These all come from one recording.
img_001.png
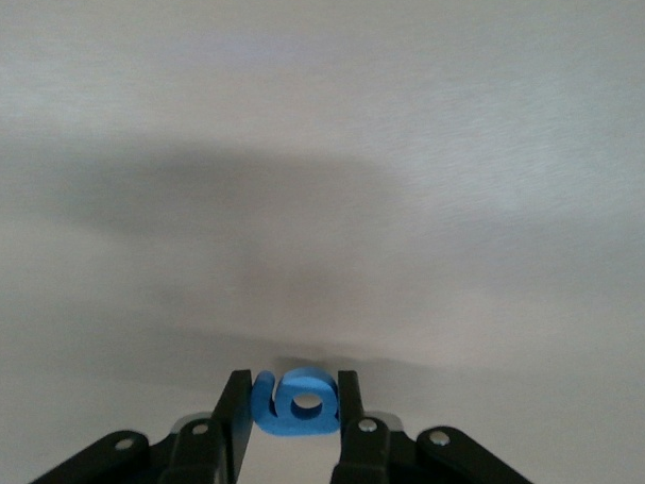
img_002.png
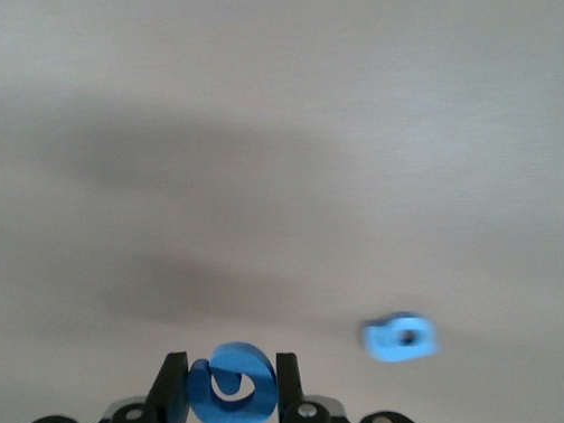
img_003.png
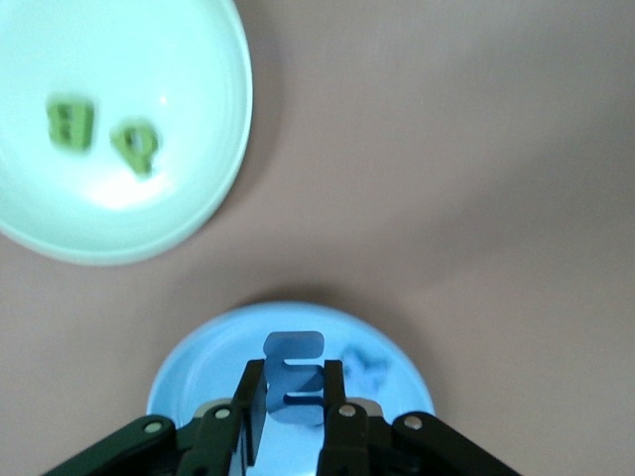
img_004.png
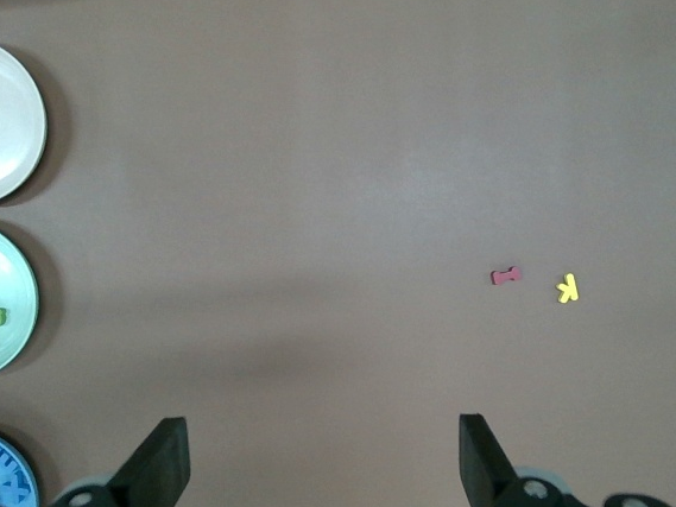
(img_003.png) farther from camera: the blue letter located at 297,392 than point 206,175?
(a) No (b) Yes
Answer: (a)
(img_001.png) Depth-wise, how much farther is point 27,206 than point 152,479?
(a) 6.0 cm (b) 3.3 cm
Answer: (a)
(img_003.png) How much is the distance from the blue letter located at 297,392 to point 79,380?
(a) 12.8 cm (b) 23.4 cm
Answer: (b)
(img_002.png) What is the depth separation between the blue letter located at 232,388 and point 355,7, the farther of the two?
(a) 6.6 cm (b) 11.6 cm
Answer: (a)
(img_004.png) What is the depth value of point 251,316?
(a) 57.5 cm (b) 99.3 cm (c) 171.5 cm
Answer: (a)
